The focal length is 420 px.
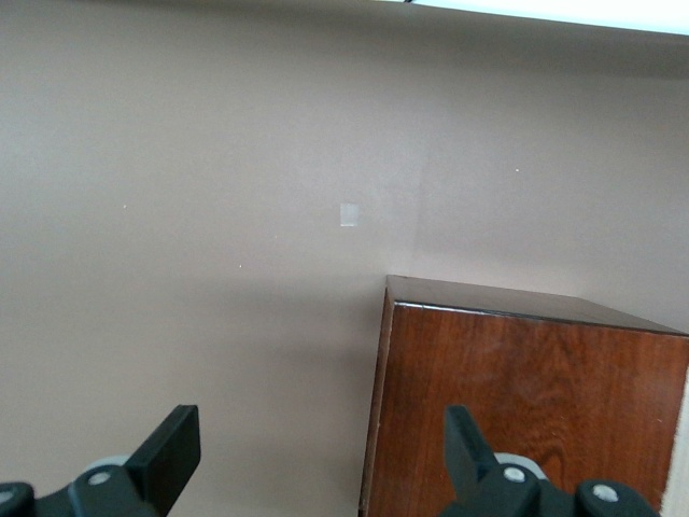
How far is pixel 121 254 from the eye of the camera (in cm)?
58.4

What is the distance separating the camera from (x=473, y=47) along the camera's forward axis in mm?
541

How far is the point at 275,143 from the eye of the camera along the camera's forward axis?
0.563 m

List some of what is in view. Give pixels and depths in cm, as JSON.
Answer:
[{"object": "box", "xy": [529, 400], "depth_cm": 36.0}]

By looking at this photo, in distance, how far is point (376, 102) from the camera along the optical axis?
55.2 cm

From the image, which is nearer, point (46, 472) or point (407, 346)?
point (407, 346)

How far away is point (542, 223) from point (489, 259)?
0.084 metres

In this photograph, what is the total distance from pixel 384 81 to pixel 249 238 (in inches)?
10.94

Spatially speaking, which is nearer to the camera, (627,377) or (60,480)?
(627,377)

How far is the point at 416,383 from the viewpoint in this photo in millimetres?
365

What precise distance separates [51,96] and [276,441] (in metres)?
0.575

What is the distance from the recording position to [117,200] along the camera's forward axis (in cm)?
57.9

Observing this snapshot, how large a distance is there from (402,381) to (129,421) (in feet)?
1.482

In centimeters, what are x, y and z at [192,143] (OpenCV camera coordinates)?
(-21.3, -16.3, 56.8)

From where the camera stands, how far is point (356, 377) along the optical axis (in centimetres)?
58.0

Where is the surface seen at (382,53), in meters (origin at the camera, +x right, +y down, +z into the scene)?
(0.046, -0.276, 0.547)

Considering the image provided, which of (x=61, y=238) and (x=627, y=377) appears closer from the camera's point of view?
(x=627, y=377)

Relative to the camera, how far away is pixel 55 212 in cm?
58.5
